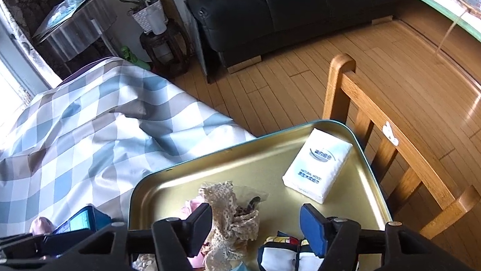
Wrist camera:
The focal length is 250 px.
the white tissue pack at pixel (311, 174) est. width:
2.0 inches
